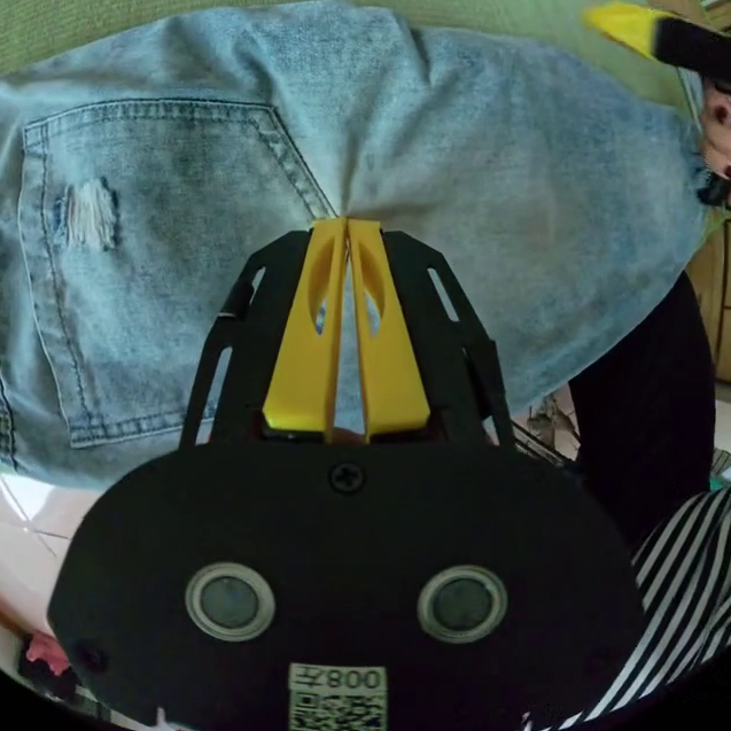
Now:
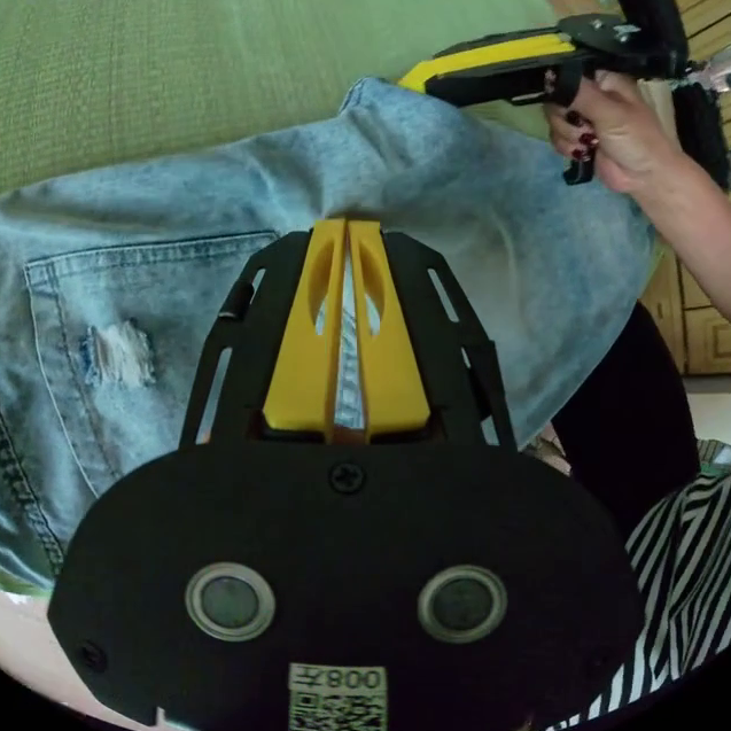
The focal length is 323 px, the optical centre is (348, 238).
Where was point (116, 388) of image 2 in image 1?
[79, 251]
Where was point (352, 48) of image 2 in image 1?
out of view
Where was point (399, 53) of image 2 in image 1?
out of view
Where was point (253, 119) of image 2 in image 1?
out of view
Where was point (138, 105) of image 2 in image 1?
out of view
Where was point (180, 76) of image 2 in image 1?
out of view
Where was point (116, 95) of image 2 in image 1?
out of view
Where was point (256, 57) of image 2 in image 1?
out of view
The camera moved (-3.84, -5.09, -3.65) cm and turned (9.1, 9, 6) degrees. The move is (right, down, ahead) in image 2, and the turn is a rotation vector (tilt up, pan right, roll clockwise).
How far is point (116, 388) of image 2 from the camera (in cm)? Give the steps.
Match in image 1: (79, 251)
Lens distortion: too large to triangulate
Depth: about 17.2 cm
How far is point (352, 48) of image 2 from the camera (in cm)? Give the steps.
Match in image 1: out of view, so can't triangulate
Depth: about 33.8 cm
